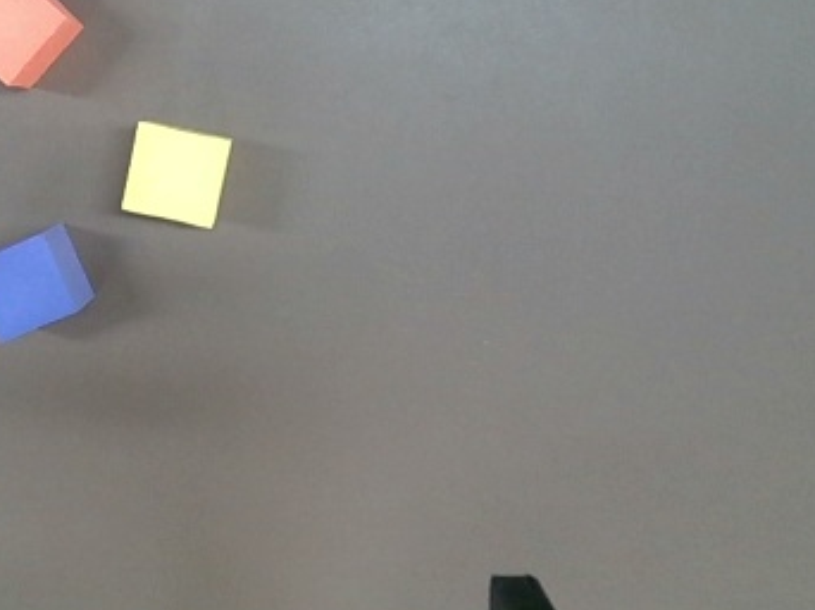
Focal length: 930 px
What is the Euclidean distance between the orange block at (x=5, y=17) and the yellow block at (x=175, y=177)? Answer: Roughly 150mm
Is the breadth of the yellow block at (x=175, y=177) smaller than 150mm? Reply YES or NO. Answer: YES
